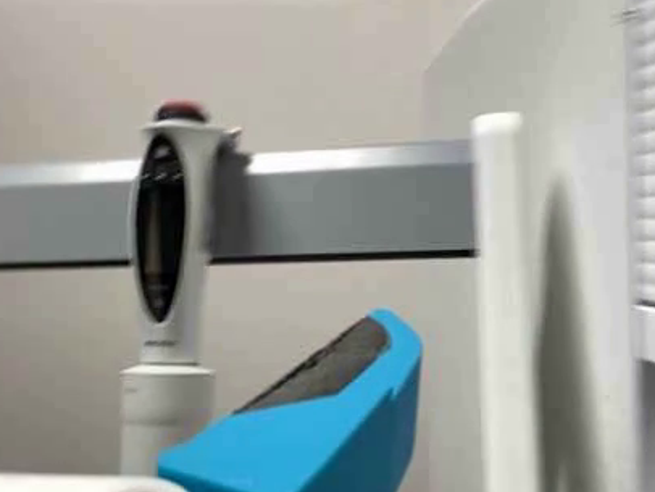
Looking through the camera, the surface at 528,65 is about 13.4 inches away.
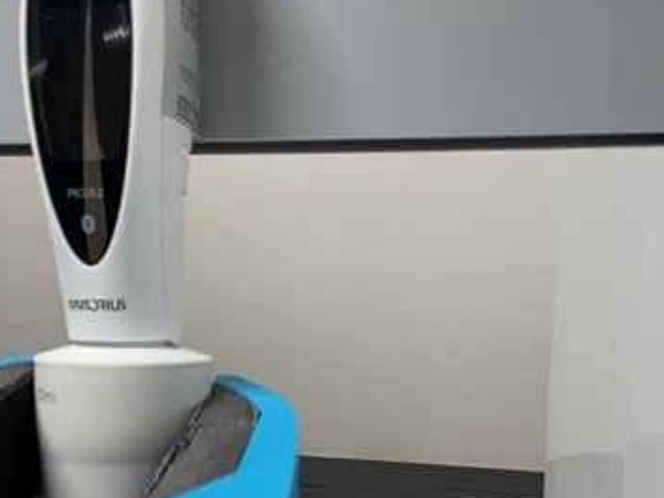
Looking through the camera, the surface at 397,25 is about 7.1 inches away.
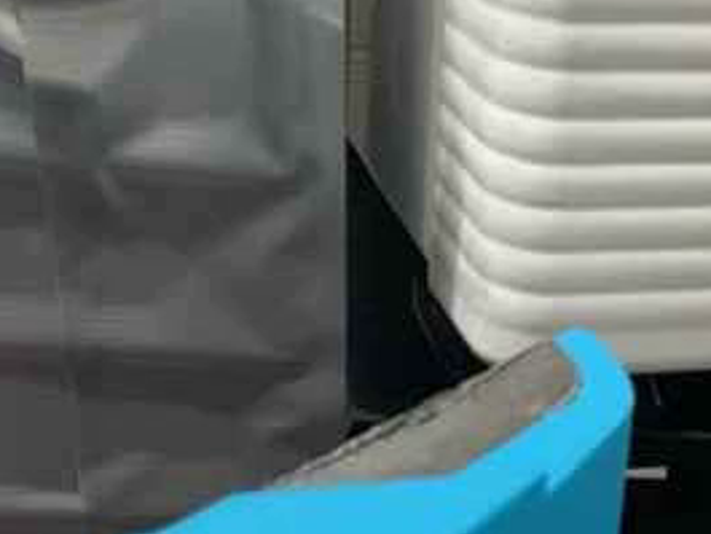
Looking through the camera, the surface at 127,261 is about 8.5 inches away.
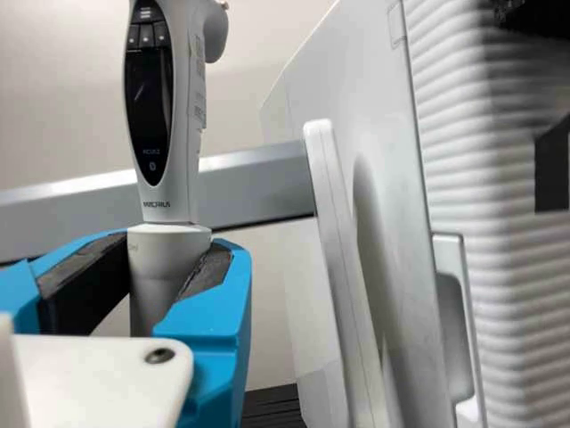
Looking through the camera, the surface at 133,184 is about 9.9 inches away.
